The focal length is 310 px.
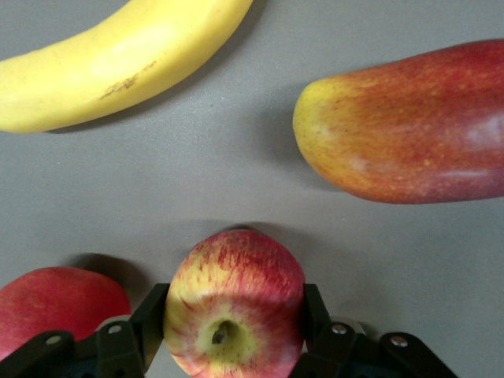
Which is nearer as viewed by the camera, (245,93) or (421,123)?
(421,123)

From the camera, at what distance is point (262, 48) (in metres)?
0.162

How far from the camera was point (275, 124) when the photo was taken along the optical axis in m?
0.170

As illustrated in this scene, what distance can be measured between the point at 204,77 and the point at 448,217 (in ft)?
0.516

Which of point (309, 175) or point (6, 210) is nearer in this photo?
point (309, 175)

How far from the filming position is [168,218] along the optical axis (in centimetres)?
18.9

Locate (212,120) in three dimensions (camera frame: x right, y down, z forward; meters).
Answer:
(-0.024, -0.041, 0.174)

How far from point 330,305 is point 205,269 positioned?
97 millimetres

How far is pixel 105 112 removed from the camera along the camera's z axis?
154mm

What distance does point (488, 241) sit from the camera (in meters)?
0.171

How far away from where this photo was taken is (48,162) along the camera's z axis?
0.191m

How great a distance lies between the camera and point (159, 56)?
0.440 feet

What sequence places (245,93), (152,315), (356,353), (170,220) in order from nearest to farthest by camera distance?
(356,353), (152,315), (245,93), (170,220)

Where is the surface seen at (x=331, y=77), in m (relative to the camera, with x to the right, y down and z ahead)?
(0.034, -0.050, 0.132)

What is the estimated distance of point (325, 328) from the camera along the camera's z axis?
11.3cm

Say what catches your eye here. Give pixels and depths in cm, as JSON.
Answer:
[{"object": "apple", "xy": [235, 310], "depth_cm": 12.7}, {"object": "pinkish-red fruit", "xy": [60, 307], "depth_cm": 15.2}]

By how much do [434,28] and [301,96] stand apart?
3.20 inches

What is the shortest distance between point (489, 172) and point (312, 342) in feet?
0.305
